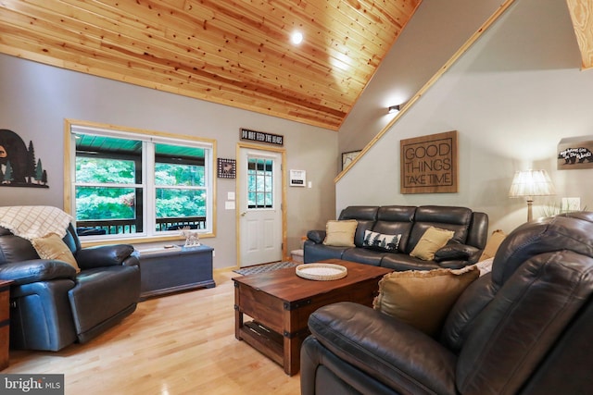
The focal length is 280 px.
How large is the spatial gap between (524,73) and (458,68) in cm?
72

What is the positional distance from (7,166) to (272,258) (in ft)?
12.0

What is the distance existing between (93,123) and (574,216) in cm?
426

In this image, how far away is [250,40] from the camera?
387cm

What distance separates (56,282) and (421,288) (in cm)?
239

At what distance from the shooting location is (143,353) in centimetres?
205

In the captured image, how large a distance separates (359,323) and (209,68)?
3961mm

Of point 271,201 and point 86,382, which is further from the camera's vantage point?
point 271,201

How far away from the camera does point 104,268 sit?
2570 millimetres

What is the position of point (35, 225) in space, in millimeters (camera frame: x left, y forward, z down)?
(2364, 2553, 252)

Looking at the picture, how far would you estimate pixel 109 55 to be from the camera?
3.33m

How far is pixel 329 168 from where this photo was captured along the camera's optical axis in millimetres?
5973

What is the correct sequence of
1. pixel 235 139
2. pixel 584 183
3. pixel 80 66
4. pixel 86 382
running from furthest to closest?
pixel 235 139, pixel 80 66, pixel 584 183, pixel 86 382

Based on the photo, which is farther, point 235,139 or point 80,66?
point 235,139

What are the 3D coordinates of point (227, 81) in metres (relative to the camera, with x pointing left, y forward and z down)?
(1.04, 4.24, -1.74)

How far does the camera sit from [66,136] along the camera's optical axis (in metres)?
3.25

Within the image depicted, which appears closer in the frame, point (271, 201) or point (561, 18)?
point (561, 18)

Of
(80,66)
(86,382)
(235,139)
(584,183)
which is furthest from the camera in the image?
(235,139)

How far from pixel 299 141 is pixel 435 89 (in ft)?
8.22

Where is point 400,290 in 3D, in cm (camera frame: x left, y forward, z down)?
(-42, 114, 38)

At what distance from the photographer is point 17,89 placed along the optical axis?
2.98m

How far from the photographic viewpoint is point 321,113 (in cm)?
564

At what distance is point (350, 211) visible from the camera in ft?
14.5
